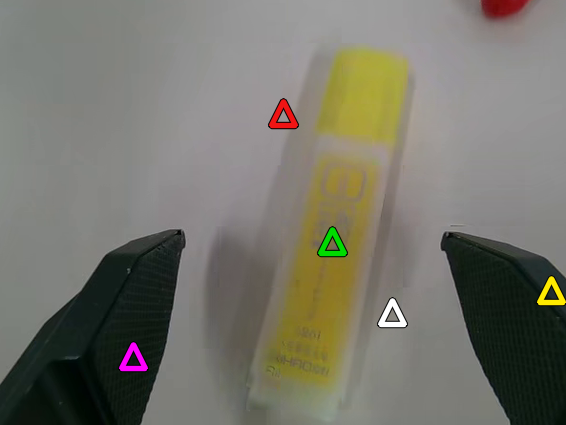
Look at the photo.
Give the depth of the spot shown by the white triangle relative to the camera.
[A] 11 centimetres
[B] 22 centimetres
[A]

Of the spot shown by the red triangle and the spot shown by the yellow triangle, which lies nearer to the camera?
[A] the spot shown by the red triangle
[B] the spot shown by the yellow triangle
[B]

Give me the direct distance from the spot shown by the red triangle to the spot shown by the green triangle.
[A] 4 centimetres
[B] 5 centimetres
[B]

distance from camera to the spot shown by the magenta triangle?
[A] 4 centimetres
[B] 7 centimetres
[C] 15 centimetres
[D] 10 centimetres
[B]

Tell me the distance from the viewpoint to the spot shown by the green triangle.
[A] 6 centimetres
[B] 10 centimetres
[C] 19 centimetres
[B]

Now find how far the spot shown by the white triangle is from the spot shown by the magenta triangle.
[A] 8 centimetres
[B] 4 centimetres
[A]

